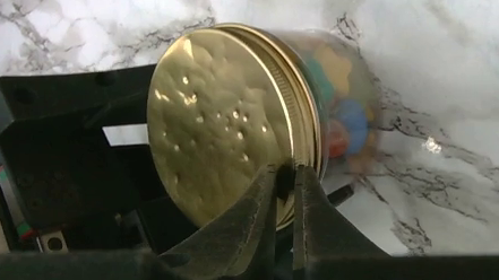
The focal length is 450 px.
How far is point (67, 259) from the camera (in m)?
0.034
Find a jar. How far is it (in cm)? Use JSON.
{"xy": [246, 99], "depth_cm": 15.5}
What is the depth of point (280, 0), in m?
0.223
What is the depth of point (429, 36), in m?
0.181
